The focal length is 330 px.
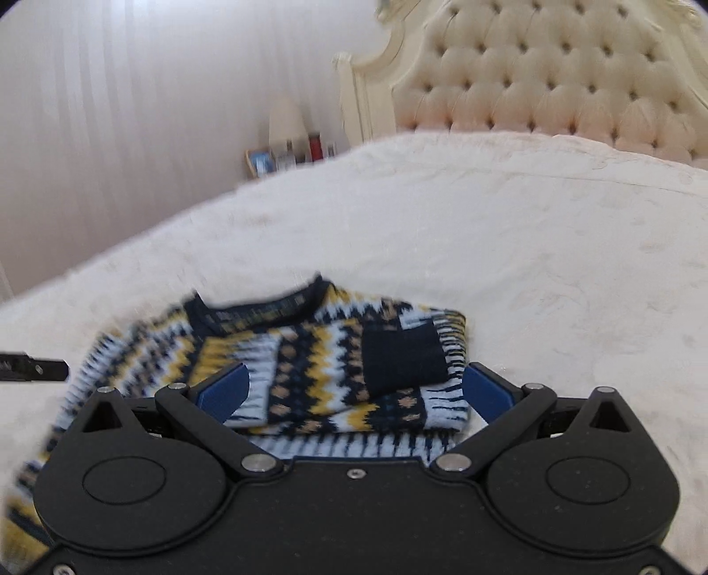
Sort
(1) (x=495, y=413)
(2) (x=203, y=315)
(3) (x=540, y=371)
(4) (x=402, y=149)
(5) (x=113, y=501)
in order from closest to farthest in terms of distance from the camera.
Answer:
(5) (x=113, y=501)
(1) (x=495, y=413)
(3) (x=540, y=371)
(2) (x=203, y=315)
(4) (x=402, y=149)

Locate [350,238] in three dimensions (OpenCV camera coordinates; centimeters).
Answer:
(-1.5, -9.0, 50.0)

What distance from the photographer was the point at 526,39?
663mm

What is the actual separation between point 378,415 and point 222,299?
277mm

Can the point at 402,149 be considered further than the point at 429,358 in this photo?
Yes

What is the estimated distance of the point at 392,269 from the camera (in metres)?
0.405

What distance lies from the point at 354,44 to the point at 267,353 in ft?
4.514

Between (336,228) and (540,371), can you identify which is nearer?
(540,371)

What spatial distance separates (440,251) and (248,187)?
2.225ft

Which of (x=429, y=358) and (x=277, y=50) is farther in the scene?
(x=277, y=50)

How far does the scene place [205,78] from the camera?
1111 millimetres

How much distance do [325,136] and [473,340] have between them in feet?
4.487

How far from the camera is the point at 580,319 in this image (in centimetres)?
27.0

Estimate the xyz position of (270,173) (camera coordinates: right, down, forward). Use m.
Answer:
(-0.415, -0.571, 1.406)

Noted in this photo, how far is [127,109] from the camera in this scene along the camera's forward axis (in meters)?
0.929

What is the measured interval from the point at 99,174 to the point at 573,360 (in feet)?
4.967

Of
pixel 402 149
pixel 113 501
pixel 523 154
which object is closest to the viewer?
pixel 113 501

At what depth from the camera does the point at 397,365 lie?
25.8cm

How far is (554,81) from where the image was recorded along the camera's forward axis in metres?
0.688

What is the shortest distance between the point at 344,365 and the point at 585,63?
1022 mm

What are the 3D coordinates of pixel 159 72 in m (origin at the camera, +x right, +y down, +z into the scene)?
(-0.849, -0.952, 0.954)

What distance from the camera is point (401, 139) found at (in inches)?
35.54

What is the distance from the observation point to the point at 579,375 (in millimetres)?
217
